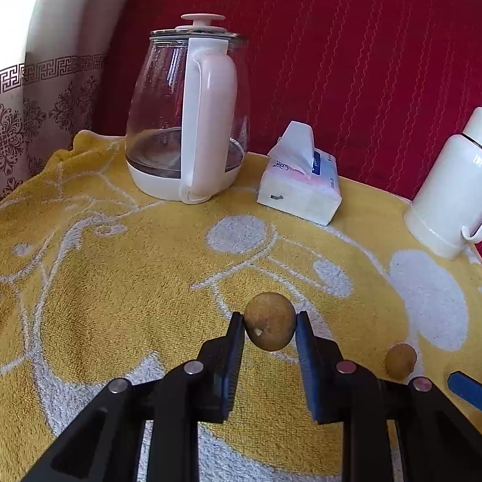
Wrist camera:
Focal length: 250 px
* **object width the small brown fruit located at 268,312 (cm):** 2.3
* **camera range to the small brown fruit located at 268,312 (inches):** 4.4
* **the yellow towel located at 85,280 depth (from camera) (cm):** 15.4
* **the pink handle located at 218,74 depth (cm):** 14.3
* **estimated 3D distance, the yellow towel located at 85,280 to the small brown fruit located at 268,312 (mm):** 145
